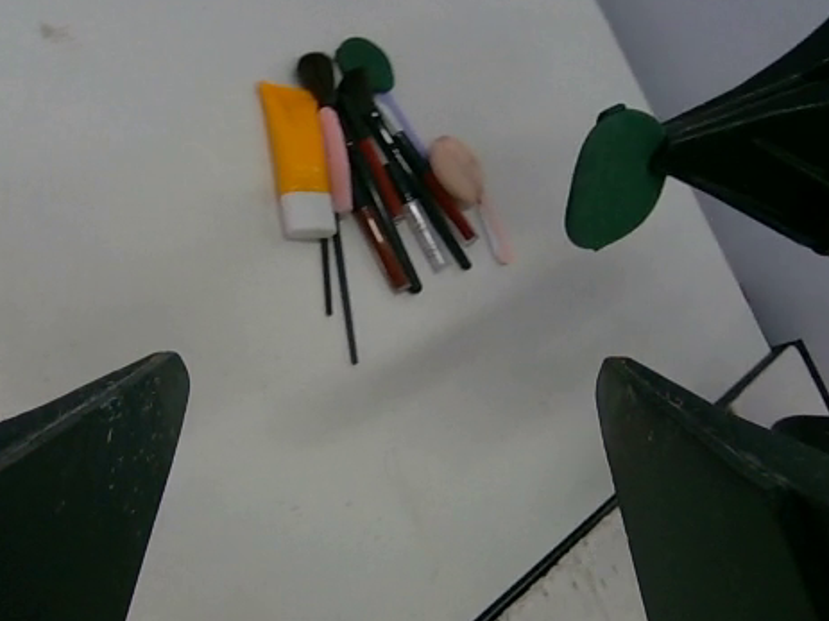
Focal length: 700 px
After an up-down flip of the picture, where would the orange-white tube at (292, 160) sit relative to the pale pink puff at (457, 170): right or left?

left

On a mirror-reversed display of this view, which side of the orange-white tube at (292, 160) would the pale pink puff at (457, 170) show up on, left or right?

left

